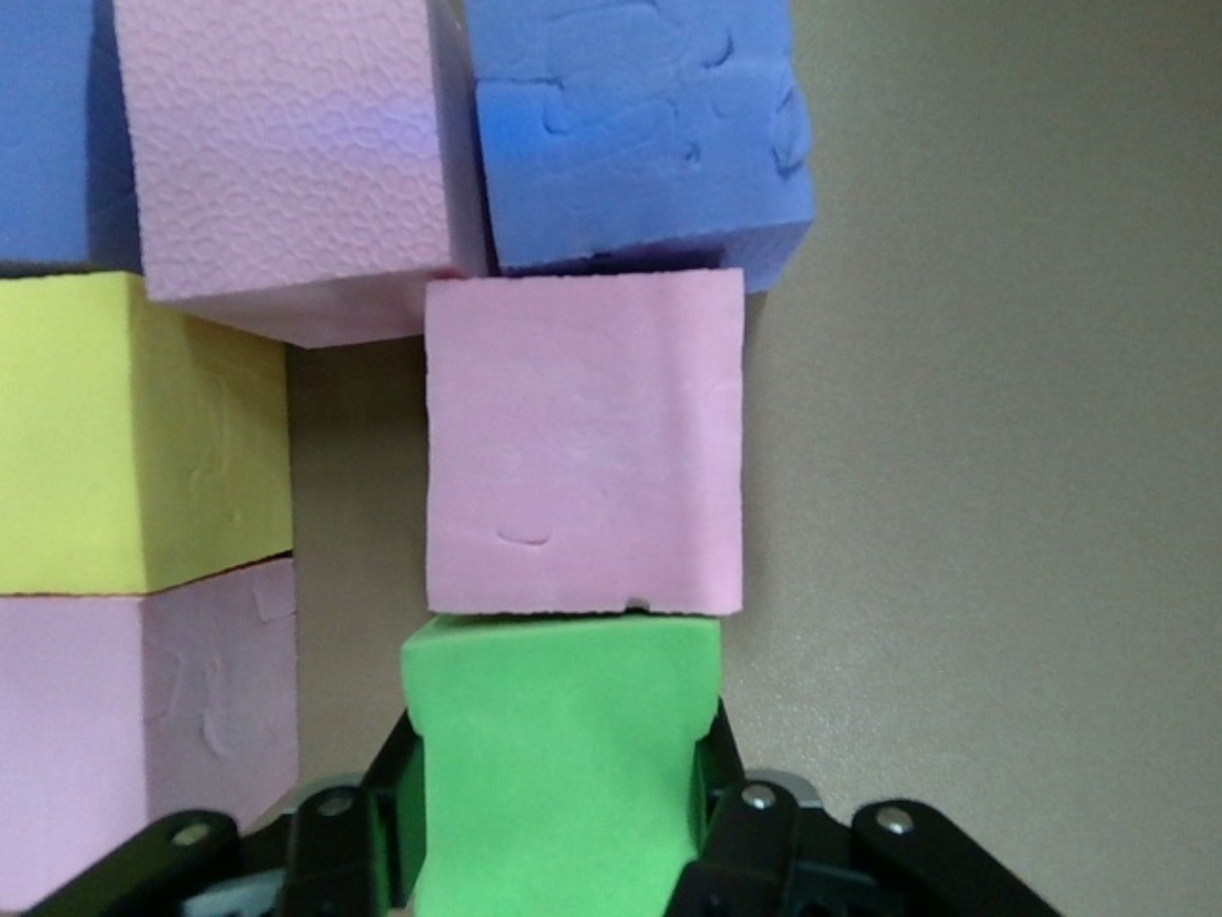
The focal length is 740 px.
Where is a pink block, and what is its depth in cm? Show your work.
Location: (587, 392)
Opposite edges: (585, 277), (585, 612)
Size in the image = 612 - 277 = 335 px
Real size ~ 6.2 cm
Distance from the camera = focal length * real size / size in the image = 740 * 6.2 / 335 = 13.7 cm
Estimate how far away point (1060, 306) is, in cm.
18.9
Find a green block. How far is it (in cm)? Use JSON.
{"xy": [562, 726], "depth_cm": 13.6}
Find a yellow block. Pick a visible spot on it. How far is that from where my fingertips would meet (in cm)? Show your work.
Where the fingertips would meet: pixel (566, 730), depth ~ 16.4 cm
Yellow block: pixel (142, 411), depth ~ 14.7 cm
Ahead = object depth - fingertip depth = 14.7 - 16.4 = -1.7 cm
Right of the fingertips ~ -8.4 cm
Down from the fingertips ~ -7.0 cm
Distance = sqrt(ahead**2 + right**2 + down**2) = sqrt((-1.7)**2 + (-8.4)**2 + (-7.0)**2) = 11.1 cm
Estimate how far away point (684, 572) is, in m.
0.136
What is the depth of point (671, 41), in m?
0.134
